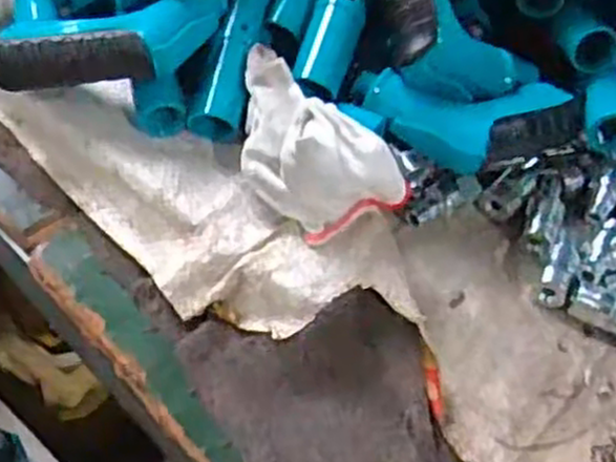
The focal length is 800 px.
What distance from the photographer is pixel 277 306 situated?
0.42 metres

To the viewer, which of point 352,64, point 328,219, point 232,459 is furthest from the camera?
point 352,64

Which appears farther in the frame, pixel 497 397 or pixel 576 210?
pixel 576 210

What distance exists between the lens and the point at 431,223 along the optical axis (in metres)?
0.50

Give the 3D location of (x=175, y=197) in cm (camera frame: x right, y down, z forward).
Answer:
(-7.4, -1.8, 43.7)

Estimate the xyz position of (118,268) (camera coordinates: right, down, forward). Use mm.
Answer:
(-107, 21, 441)

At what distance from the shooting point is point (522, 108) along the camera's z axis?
0.49 m

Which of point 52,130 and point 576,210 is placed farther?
point 576,210

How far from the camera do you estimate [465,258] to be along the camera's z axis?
0.50 m

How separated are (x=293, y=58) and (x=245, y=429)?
0.21 m

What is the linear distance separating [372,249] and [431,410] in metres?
0.09

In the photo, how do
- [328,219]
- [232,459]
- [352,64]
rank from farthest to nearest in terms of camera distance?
[352,64] → [328,219] → [232,459]

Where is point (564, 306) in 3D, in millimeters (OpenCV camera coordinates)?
(143, 42, 486)

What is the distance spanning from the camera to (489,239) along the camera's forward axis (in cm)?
51.2

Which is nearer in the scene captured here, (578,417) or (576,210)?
(578,417)

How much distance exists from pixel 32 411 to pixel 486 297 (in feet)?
1.59

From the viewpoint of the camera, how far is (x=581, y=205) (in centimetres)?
52.0

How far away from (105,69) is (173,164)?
6.5 centimetres

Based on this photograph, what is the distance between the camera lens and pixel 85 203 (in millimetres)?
461

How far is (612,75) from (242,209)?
0.26 meters

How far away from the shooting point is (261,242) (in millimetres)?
427

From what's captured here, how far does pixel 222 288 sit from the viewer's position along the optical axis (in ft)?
1.39

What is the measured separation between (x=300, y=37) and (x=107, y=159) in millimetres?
136
